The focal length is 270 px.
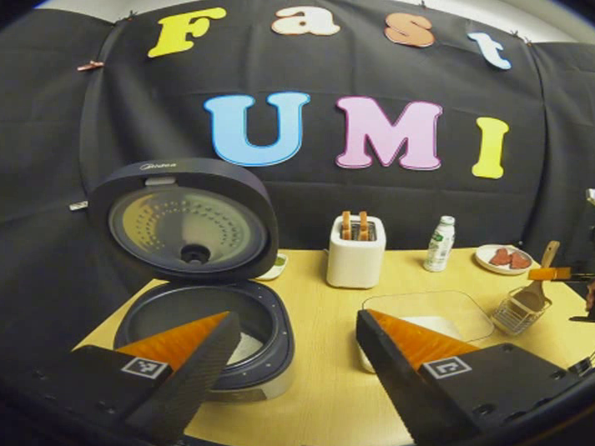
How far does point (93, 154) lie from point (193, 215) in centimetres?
88.6

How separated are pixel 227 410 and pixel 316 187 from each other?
2.447 ft

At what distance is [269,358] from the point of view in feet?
0.87

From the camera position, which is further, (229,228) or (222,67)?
(222,67)

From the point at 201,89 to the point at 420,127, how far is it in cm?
73.0

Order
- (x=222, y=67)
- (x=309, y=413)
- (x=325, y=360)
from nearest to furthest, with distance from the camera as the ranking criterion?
(x=309, y=413)
(x=325, y=360)
(x=222, y=67)

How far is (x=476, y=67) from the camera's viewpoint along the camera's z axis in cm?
61.7

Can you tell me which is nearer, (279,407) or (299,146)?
(279,407)

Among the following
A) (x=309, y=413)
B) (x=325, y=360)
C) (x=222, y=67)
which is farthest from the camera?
(x=222, y=67)

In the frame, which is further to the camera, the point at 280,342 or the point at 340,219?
the point at 340,219

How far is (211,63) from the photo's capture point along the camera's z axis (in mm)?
691

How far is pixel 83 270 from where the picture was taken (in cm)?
82.2

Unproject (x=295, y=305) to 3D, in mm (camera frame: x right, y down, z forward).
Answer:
(-4, 210, 569)

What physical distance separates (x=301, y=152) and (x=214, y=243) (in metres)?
0.55

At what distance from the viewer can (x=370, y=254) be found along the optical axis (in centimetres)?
58.9

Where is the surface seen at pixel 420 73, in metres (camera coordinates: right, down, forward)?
(0.403, -0.551, 0.673)

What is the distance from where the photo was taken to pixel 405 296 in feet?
1.80

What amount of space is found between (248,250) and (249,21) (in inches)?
33.34

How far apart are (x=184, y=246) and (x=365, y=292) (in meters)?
0.44

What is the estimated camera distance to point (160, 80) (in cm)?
70.8

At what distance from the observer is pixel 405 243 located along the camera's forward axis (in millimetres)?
882

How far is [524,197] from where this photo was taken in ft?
2.45

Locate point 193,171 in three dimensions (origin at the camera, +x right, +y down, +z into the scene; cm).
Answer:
(-10.0, -5.5, 23.5)
